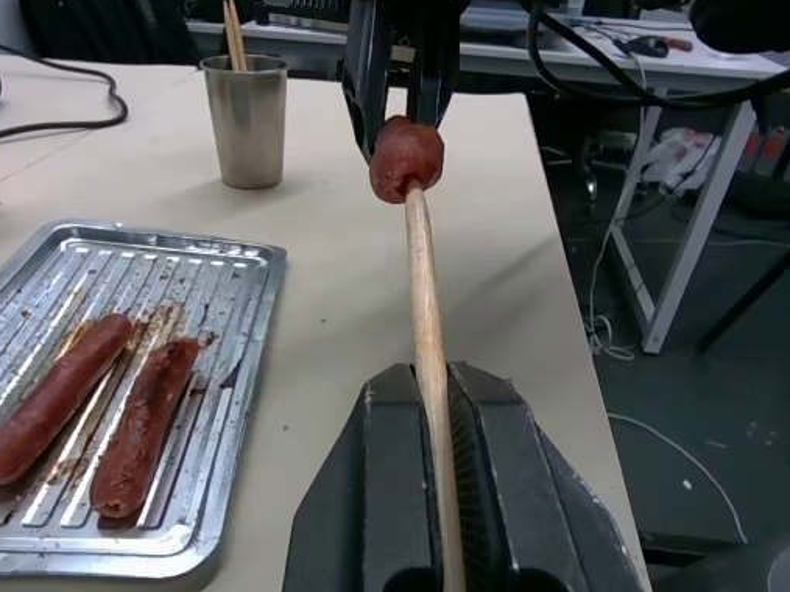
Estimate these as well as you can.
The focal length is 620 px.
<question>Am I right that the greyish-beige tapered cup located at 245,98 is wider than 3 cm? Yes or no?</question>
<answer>yes</answer>
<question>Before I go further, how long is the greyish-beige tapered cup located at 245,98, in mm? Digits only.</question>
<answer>81</answer>
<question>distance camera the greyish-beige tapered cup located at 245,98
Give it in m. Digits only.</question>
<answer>0.423</answer>
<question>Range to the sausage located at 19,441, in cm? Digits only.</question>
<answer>21.2</answer>
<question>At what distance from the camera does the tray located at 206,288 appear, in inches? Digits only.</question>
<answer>12.8</answer>
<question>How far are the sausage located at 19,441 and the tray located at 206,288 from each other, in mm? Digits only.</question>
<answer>133</answer>
